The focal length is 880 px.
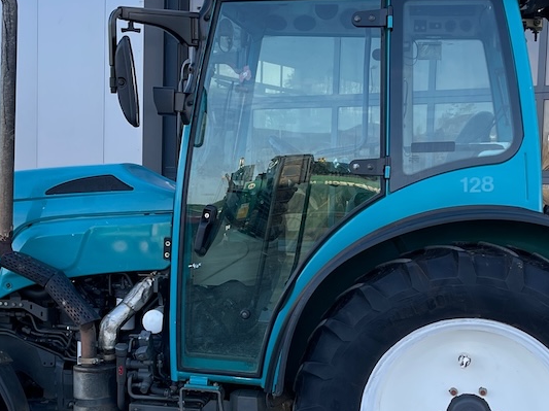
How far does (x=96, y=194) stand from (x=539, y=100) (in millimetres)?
4698

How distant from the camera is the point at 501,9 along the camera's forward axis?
3067 mm

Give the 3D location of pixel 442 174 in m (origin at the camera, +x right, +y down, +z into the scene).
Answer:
(0.58, -0.10, 3.05)

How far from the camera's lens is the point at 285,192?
123 inches

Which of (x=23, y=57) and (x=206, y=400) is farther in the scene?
(x=23, y=57)

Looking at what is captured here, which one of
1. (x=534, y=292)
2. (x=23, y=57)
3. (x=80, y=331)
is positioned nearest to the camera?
(x=534, y=292)

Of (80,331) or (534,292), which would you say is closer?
(534,292)

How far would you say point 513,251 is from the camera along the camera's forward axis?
9.46ft

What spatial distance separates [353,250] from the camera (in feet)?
9.45

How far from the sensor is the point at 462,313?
2.83 m

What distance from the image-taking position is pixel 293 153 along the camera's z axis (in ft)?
10.3

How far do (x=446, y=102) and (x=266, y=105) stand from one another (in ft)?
2.07

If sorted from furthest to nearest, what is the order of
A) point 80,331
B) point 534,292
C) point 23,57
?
1. point 23,57
2. point 80,331
3. point 534,292

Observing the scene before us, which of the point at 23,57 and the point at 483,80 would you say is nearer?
the point at 483,80

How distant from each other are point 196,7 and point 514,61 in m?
6.50

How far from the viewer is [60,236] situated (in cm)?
343

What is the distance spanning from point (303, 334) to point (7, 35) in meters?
1.49

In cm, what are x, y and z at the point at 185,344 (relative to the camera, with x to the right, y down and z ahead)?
(-33, 52, 321)

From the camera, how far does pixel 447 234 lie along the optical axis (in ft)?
9.92

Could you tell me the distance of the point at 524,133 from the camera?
304cm

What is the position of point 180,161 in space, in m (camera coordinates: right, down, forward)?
(-0.34, -0.16, 3.21)

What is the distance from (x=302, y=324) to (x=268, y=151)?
0.63 meters

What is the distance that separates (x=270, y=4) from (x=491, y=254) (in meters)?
1.18
